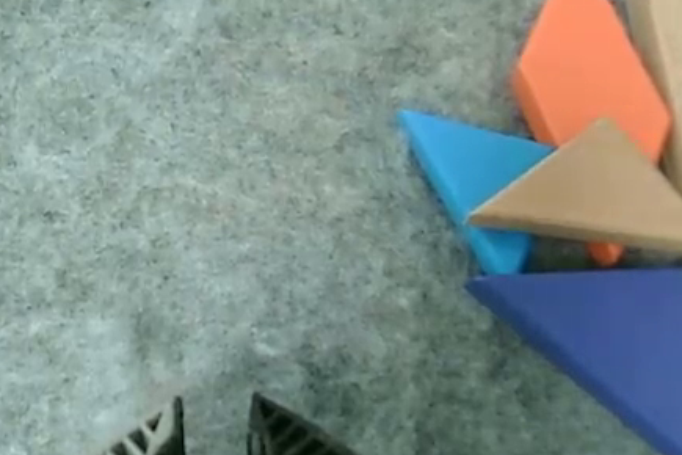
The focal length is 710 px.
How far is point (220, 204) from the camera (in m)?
0.161
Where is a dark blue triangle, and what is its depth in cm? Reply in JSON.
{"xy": [635, 345], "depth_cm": 14.0}
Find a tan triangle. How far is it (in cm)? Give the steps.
Position in the image: (596, 196)
Opposite edges: (590, 240), (609, 117)
Size in the image = √((609 − 590)² + (240 − 117)²) = 124 px
Physical size ≈ 2.7 cm
Depth = focal length × physical size / size in the image = 710 × 2.7 / 124 = 15.5 cm
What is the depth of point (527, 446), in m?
0.142
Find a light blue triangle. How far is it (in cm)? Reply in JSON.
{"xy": [463, 165], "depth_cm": 15.2}
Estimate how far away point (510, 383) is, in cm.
14.5
